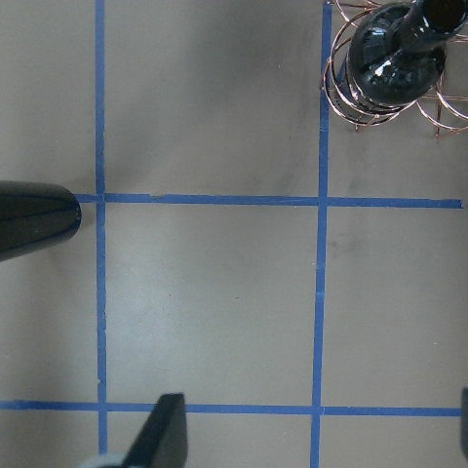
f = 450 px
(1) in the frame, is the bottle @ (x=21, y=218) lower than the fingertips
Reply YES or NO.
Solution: NO.
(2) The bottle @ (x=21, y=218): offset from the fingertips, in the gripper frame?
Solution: 231 mm left / 51 mm up / 217 mm forward.
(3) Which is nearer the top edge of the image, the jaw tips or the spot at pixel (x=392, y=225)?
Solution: The spot at pixel (x=392, y=225).
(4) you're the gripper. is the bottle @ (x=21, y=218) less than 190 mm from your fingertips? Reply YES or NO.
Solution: NO.
